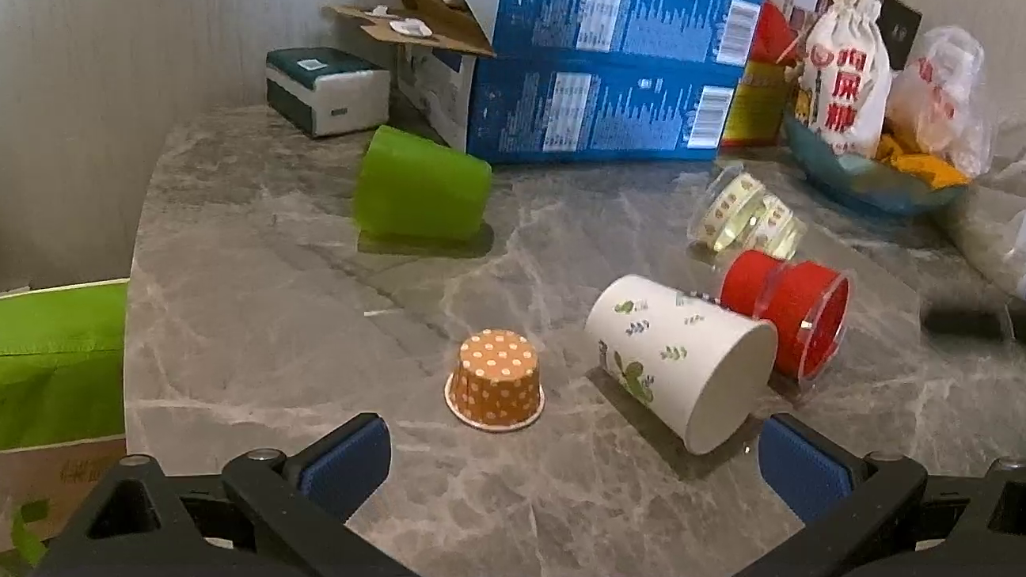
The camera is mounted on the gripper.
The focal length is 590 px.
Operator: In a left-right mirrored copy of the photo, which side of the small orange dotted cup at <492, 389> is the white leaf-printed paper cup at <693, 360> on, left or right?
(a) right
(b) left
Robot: b
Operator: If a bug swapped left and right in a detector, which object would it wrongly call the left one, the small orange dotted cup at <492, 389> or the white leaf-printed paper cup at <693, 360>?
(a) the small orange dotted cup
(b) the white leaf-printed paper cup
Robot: b
